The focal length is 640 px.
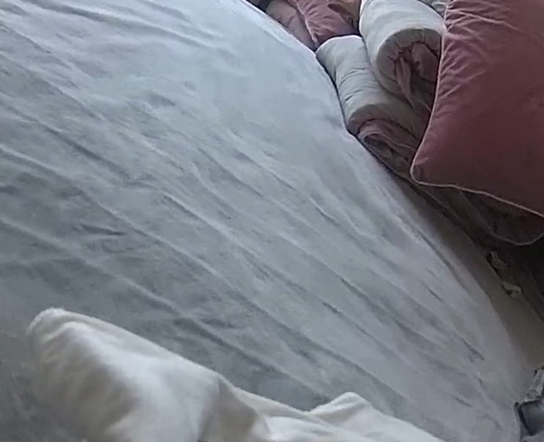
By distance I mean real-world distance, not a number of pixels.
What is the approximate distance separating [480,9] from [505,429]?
77.1cm

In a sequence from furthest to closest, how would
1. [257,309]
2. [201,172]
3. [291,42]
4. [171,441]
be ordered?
[291,42] > [201,172] > [257,309] > [171,441]

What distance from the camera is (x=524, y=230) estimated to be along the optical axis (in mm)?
1251

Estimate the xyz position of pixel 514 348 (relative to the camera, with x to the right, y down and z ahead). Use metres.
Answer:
(0.351, 0.169, 0.849)

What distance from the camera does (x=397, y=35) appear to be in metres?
1.146

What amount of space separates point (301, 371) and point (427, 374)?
212 mm

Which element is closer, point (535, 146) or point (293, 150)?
point (293, 150)

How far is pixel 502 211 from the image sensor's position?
1.254 meters

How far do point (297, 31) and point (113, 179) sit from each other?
70.34 inches

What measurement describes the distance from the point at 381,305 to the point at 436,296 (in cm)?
18.2

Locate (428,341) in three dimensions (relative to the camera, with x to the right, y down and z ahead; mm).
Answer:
(157, 114, 609)

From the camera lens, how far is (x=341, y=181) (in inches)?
31.59

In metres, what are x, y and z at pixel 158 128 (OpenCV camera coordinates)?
(-0.090, -0.076, 0.508)

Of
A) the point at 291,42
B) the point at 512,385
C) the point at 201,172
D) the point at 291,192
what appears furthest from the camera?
the point at 291,42

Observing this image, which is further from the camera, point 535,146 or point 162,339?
point 535,146

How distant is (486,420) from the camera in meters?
0.580

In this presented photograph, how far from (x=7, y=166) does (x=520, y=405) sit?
613 millimetres

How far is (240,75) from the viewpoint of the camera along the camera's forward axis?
2.898ft

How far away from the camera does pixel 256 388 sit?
1.088ft

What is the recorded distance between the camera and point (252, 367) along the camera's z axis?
0.345 metres

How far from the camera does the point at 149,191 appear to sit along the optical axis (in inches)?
16.18

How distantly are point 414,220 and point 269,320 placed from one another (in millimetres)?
599

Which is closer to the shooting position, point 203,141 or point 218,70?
point 203,141
